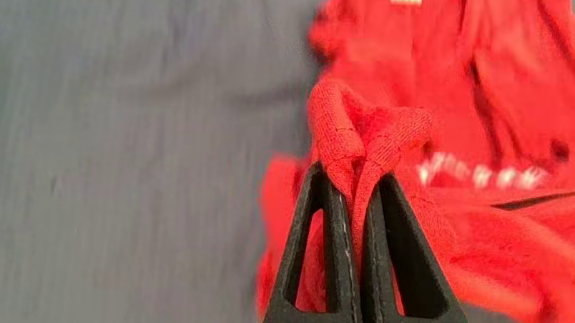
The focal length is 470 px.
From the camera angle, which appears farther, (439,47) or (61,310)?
(439,47)

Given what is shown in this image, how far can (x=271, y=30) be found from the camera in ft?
1.21

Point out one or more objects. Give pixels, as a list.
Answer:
- garment (365, 131)

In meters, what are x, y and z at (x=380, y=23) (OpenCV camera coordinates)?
(0.073, -0.108, 0.366)

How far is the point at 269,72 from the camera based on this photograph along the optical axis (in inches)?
13.95

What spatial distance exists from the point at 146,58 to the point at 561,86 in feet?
1.05

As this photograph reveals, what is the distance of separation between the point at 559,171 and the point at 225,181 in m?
0.24

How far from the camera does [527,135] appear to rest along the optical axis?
345mm

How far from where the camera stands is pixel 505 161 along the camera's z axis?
0.34 metres

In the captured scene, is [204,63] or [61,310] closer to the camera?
[61,310]

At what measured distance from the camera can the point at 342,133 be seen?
0.365 feet

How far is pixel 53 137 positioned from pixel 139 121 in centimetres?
5.4

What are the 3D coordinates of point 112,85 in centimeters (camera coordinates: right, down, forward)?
(-11.8, -5.2, 32.6)

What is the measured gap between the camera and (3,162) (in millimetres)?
293

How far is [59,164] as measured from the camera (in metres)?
0.30

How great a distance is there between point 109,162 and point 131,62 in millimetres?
76

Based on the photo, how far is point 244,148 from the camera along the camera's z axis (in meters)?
0.33
